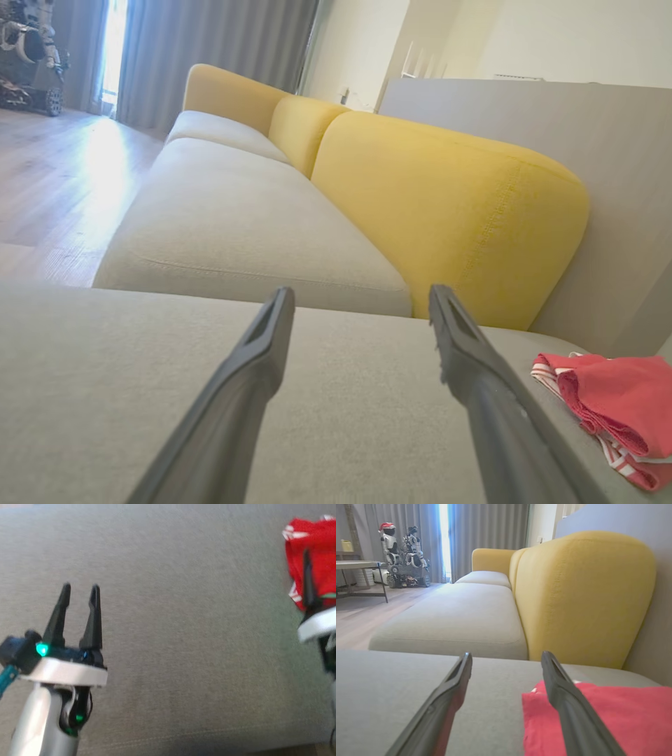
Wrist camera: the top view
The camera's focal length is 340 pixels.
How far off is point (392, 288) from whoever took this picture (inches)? around 27.6 inches
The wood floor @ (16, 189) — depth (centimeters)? around 132.6 centimeters
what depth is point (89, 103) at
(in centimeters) around 294.8 centimeters
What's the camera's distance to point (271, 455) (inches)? around 8.8 inches
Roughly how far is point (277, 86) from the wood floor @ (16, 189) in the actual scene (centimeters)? around 257.2 centimeters
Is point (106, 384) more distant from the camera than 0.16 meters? yes
